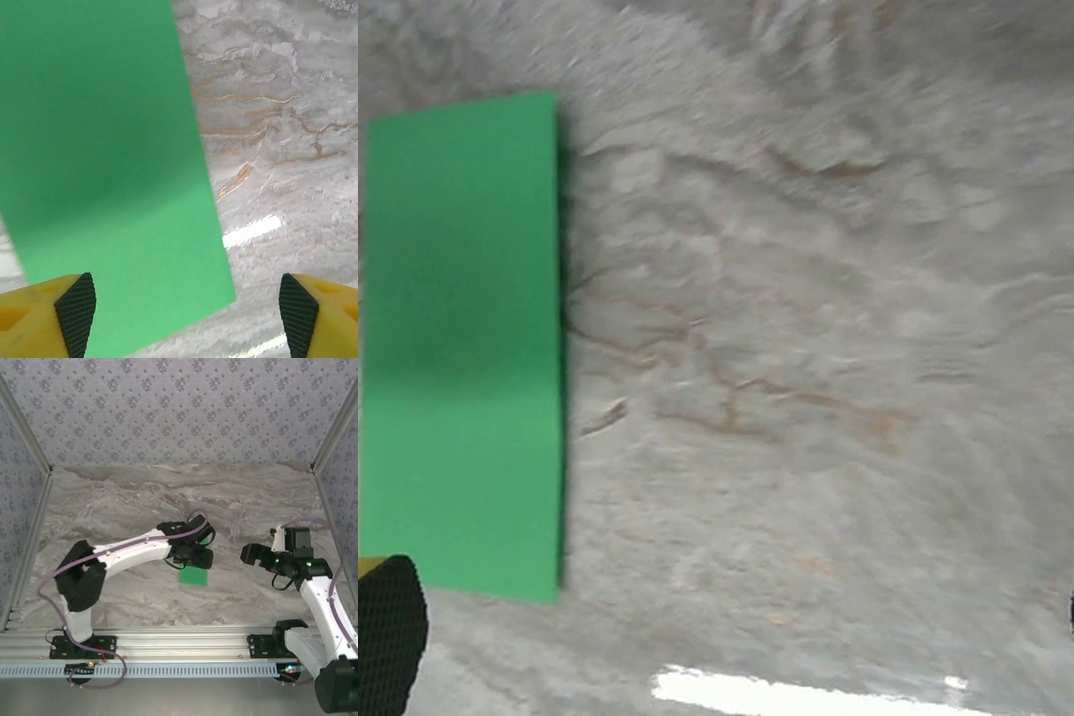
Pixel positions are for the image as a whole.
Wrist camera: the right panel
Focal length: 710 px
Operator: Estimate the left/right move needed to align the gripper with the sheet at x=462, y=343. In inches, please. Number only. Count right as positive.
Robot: -4.6
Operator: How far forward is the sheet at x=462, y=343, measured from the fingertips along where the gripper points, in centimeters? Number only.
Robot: 19.4
